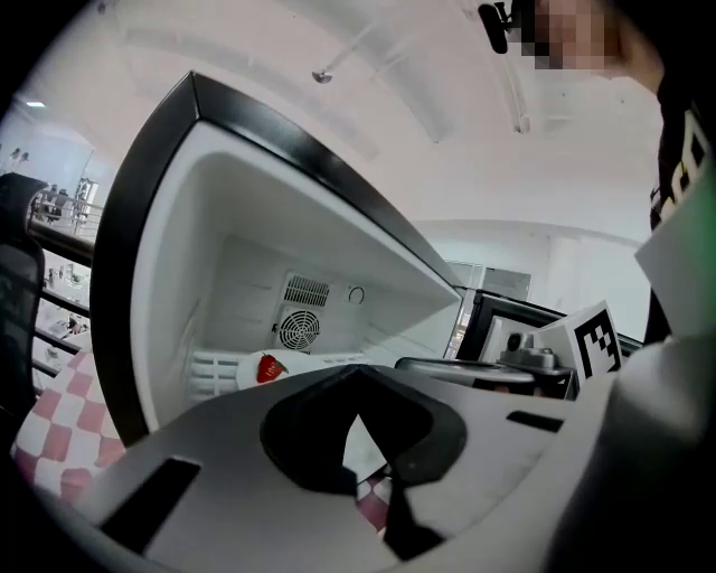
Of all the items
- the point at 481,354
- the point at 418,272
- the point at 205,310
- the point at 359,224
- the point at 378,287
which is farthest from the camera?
the point at 378,287

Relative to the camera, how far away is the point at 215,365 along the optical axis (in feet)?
0.560

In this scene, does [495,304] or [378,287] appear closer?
[495,304]

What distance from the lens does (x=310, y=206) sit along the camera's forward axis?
77mm

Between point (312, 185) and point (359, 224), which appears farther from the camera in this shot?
point (359, 224)

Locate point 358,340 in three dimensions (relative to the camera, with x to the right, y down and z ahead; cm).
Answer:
(0.3, 13.9, 41.3)

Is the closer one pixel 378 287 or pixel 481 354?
pixel 481 354

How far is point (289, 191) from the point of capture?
6.7 centimetres

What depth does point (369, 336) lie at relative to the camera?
1.315 feet

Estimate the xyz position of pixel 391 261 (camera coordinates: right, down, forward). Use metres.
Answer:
(0.030, -0.021, 0.146)

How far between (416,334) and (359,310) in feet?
0.479

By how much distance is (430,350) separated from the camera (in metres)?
0.296

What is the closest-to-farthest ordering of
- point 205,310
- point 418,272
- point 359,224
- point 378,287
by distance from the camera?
point 359,224 → point 418,272 → point 205,310 → point 378,287

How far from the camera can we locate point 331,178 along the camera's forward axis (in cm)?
7.3

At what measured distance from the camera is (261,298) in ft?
0.826

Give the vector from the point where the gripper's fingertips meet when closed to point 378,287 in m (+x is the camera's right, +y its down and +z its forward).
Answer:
(0.043, -0.050, 0.284)

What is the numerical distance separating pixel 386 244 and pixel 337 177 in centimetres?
5.4

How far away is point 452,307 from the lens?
0.286 meters

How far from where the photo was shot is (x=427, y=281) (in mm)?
189

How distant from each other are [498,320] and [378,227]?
0.904ft

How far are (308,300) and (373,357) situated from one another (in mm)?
206

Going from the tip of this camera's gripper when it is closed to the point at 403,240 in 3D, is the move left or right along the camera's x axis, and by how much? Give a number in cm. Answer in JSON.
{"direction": "right", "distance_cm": 2.6}

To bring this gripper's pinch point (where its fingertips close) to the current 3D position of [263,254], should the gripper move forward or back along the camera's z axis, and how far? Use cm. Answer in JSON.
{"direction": "forward", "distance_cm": 13.1}

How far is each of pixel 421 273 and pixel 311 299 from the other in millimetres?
217

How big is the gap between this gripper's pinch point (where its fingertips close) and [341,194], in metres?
0.106

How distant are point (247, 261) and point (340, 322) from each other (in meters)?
0.229

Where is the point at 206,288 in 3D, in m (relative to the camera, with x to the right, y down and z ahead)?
(-0.212, 0.004, 0.190)
